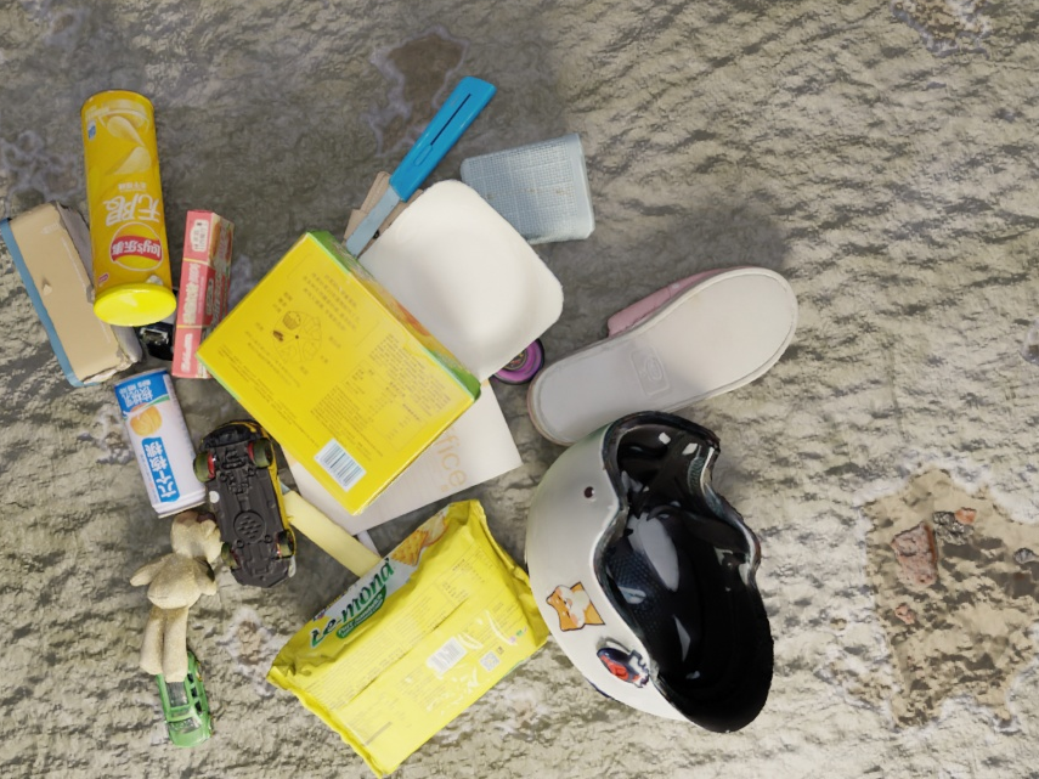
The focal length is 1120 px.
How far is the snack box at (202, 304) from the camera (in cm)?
104.4
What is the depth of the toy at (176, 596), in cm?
103.6
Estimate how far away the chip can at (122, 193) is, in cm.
101.8
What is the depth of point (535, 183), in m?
0.993
